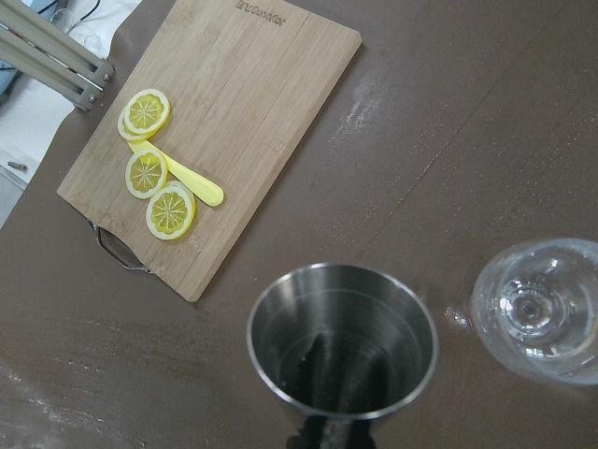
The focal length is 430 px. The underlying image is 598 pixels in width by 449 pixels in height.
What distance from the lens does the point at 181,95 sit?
1.636 ft

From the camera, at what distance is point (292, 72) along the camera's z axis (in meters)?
0.460

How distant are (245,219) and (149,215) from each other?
0.353 ft

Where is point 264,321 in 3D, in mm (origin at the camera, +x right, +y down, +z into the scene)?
(-13, 35, 162)

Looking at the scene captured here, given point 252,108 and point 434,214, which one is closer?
point 434,214

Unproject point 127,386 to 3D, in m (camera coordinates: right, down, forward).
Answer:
(-0.187, 0.173, 0.471)

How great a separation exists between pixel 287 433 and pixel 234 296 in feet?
0.461

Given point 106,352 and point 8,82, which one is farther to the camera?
point 8,82

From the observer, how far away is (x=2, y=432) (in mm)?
512

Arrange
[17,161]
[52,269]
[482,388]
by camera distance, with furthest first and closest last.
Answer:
[17,161] > [52,269] > [482,388]

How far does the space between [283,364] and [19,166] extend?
720mm

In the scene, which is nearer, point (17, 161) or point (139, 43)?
point (139, 43)

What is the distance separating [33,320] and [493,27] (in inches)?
23.90

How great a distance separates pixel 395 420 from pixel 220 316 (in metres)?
0.196

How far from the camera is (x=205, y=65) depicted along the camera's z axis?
0.497m

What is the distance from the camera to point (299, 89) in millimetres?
454

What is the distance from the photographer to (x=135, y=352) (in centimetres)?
47.6

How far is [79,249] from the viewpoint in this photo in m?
0.526

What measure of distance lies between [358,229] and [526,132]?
0.175m

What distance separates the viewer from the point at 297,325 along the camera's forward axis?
0.180 metres

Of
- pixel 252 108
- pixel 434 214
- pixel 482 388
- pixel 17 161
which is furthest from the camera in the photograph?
pixel 17 161

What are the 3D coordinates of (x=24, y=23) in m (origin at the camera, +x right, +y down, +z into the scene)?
(-0.284, -0.210, 0.446)

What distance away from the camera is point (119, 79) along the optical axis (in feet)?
1.793
